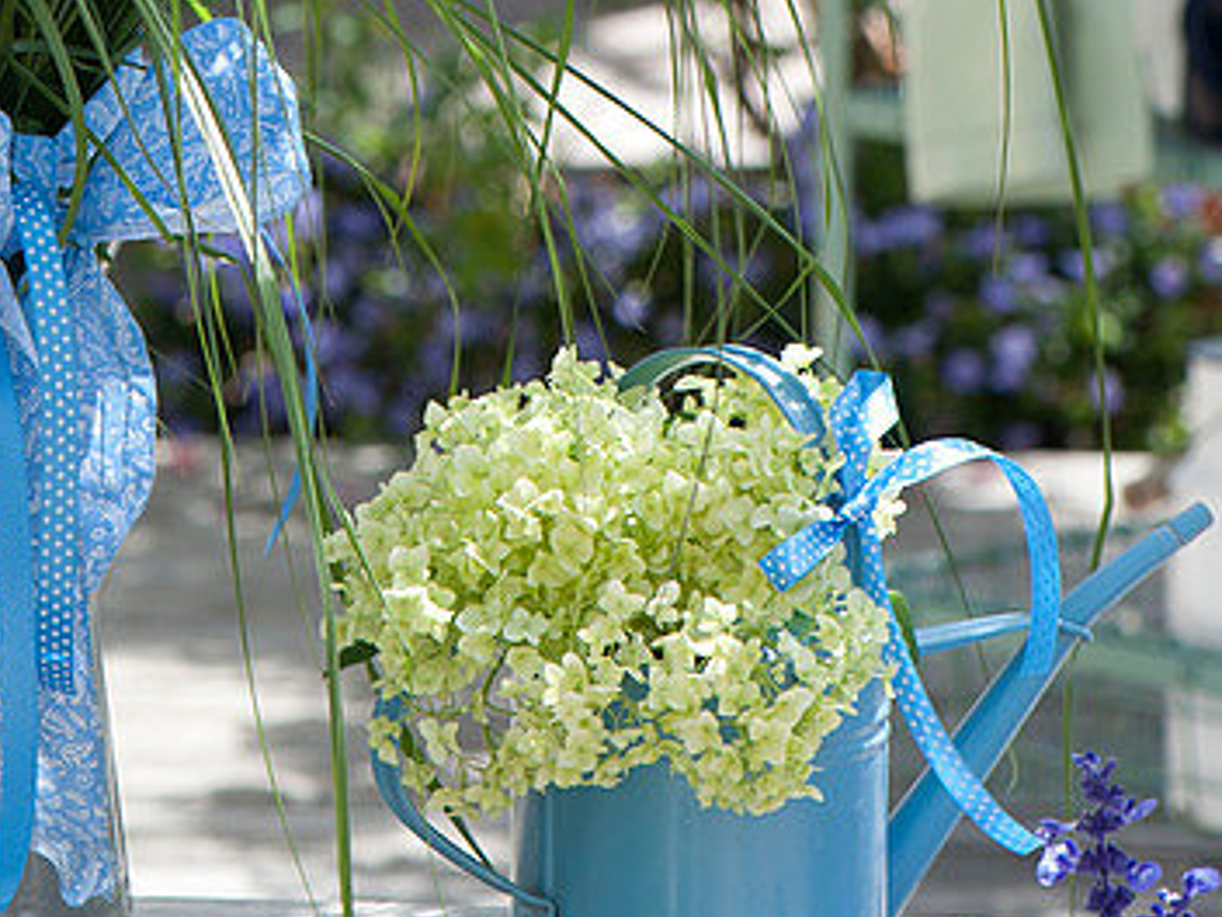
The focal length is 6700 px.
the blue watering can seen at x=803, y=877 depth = 2.40 m
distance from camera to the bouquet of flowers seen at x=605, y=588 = 2.35 m
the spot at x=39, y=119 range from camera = 2.43 m
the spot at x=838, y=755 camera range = 2.39 m
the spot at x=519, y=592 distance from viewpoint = 2.38 m
